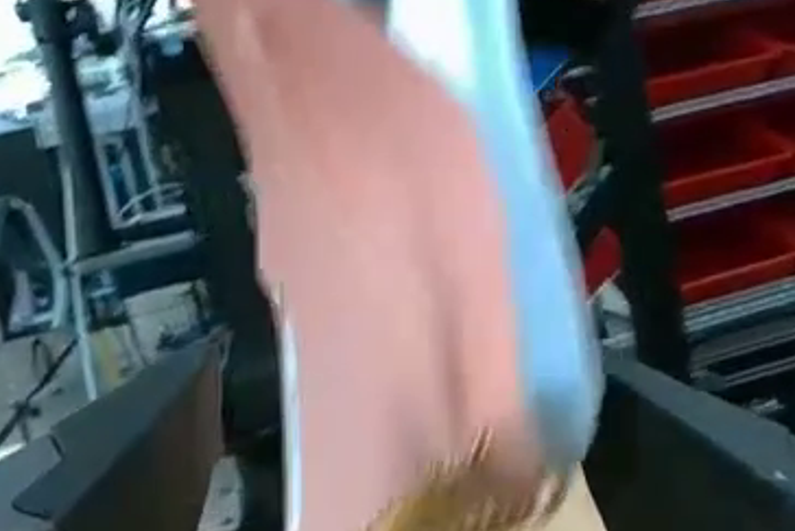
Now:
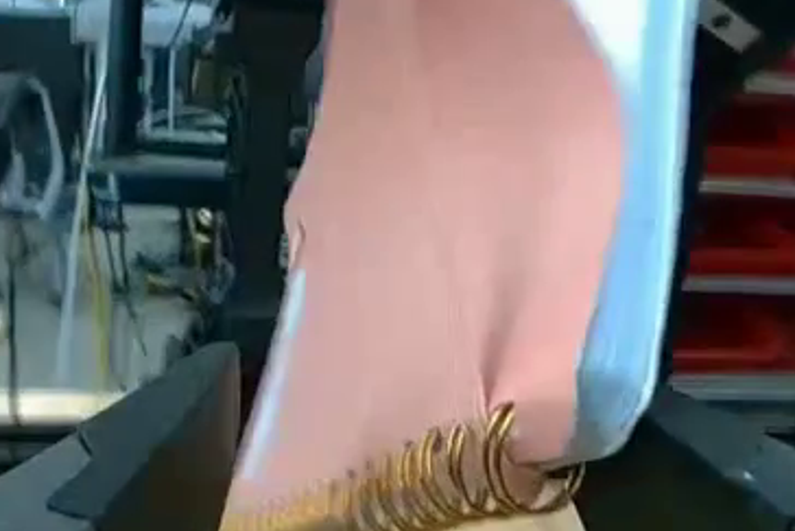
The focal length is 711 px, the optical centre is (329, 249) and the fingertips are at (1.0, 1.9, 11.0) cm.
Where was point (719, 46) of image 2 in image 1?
[583, 3]
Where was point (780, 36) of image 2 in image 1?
out of view
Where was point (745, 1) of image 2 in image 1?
out of view
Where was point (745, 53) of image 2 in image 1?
out of view
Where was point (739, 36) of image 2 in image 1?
out of view
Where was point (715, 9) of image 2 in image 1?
out of view
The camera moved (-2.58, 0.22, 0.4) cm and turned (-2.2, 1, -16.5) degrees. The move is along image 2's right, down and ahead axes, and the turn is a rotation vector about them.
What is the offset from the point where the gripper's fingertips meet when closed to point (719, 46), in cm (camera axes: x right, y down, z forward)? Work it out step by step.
In image 1: (583, 3)
Lens distortion: small
Corrected for the turn = (583, 3) rotated by (2.2, -1, 16.5) degrees = (636, 56)
Disparity in x = 636 - 719 = -83 px
Pixels from centre = 636 - 329 = 307 px
Depth = (focal length * move right - pixels from centre * move ahead) / disparity = (711 * (-2.58) - 307 * 0.4) / (-83) = (-1834.38 - 122.8) / (-83) = -1957.18 / (-83) = 23.6 cm
Right of the camera = (x - centre x) * depth / focal length = (719 - 329) * 23.6 / 711 = 12.9 cm
Down from the camera = (y - centre y) * depth / focal length = (46 - 249) * 23.6 / 711 = -6.7 cm
Offset = (right, down, depth) - fingertips = (12.9, -6.7, 23.6) - (1.0, 1.9, 11.0) = (11.9, -8.6, 12.6) cm
Between the fingers? no
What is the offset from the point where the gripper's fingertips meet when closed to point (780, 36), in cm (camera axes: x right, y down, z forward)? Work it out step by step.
In image 1: out of view, so can't triangulate
Estimated depth ≈ 22.0 cm
Right of the camera ≈ 14.2 cm
Down from the camera ≈ -6.7 cm
Offset = (right, down, depth) - fingertips = (14.2, -6.7, 22.0) - (1.0, 1.9, 11.0) = (13.2, -8.6, 11.0) cm
Between the fingers? no
